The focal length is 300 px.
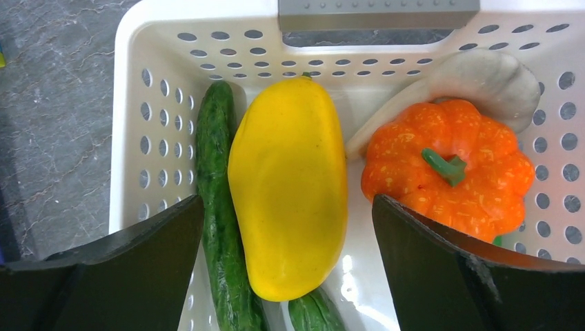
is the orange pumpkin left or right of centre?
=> right
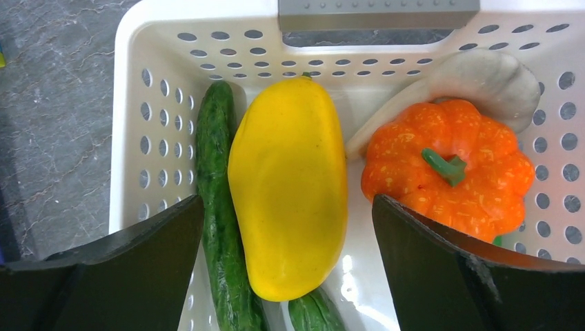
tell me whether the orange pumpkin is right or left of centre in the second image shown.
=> right
